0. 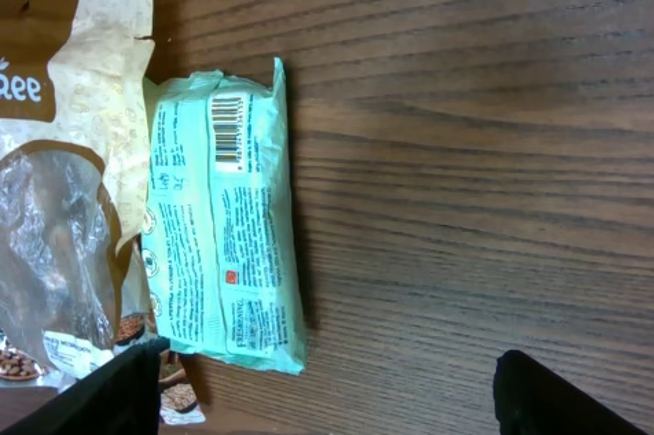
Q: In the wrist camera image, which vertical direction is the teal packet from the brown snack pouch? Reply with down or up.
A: down
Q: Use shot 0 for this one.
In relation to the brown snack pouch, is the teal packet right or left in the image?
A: right
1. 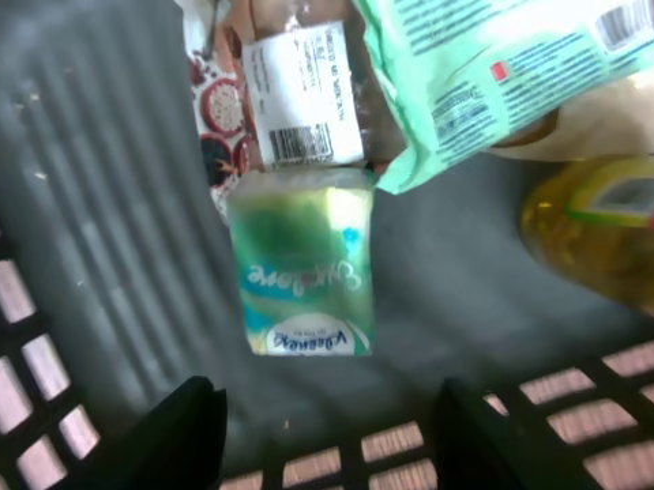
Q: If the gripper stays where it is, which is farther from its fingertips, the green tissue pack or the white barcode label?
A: white barcode label
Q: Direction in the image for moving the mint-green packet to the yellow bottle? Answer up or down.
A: down
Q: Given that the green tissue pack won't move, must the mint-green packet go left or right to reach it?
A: left
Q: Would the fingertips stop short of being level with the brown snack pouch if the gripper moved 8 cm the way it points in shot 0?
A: Yep
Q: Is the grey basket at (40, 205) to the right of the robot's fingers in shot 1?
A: Nope
